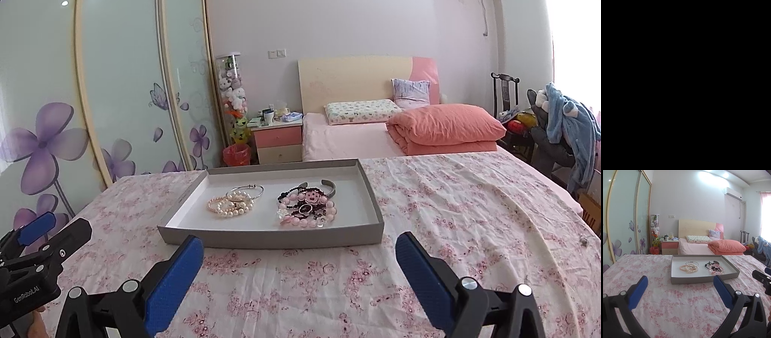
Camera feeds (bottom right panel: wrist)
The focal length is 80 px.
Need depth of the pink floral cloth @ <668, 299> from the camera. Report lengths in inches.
It's about 8.5 inches away.

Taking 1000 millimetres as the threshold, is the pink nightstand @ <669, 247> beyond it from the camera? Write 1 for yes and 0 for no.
1

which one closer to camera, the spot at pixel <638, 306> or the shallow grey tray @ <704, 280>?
Going with the spot at pixel <638, 306>.

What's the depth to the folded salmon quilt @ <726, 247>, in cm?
Its depth is about 127.2 centimetres.

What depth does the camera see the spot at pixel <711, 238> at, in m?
Depth: 2.185 metres.

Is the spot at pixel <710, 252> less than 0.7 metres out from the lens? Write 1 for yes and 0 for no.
0

